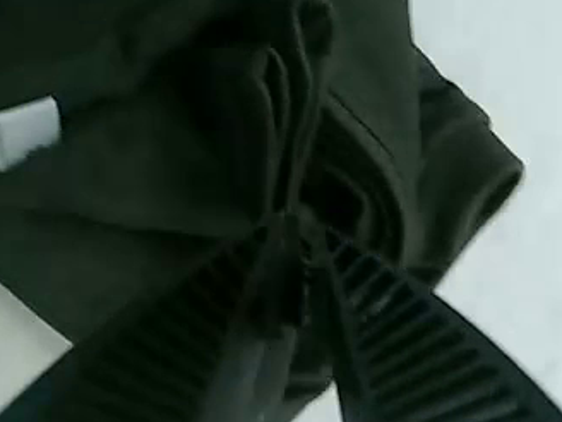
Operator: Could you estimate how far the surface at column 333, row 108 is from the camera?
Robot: 20.7 centimeters
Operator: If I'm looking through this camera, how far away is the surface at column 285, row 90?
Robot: 20.3 centimeters
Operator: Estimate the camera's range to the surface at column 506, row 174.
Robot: 22.6 centimeters
